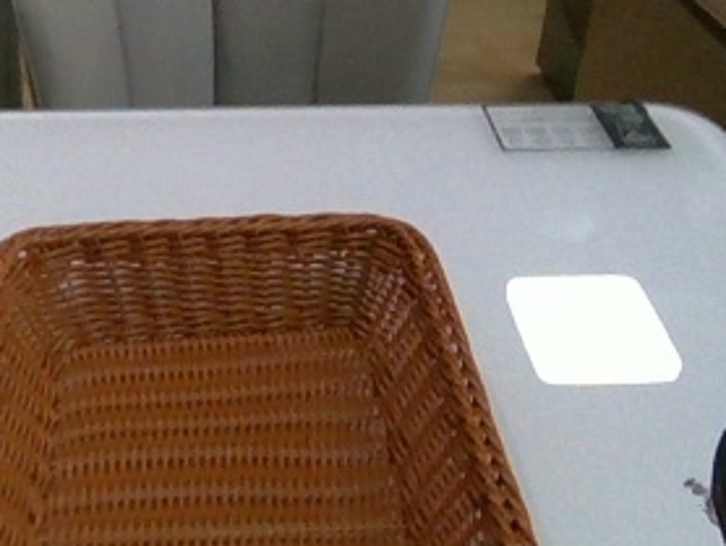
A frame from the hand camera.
I'd like the distance from the camera to the brown basket near column 225, row 539. No need to be exact. Tell me briefly. Maybe 48 cm.
How far is pixel column 338, row 353 from me, looking through this camera? No need to be exact. Tell me briefly. It's 59 cm away.
Checking: how far is pixel column 338, row 529 from my camera right now? No need to be exact. Tell me briefly. Roughly 50 cm from the viewpoint.
I'm trying to figure out how much farther back pixel column 570, row 526 is than pixel column 476, row 463. Any idea? No need to be exact. Tell me briefly. 7 cm more distance.
how far away is pixel column 257, row 408 from the camera in this shot
No need to be exact. Tell me briefly. That's 55 cm.
When you look at this picture and think about how far things are from the camera, which would you say is nearer, pixel column 63, row 9 or pixel column 163, row 202? Tell me briefly. Pixel column 163, row 202, by the look of it.
